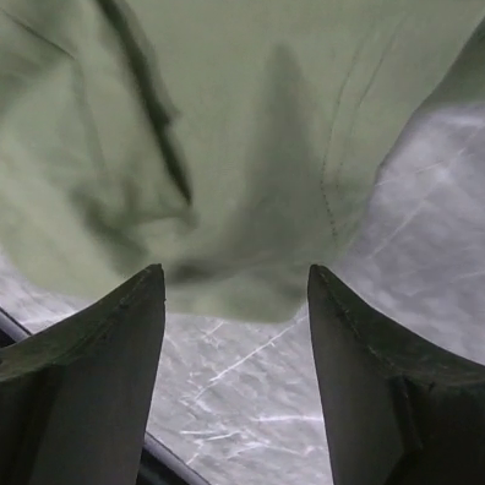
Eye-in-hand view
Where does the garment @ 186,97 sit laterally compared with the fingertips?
left: 0.020 m

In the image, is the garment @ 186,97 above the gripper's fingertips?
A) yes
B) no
A)

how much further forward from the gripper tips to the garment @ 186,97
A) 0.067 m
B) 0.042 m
A)

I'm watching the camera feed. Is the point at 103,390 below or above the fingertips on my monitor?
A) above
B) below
B)

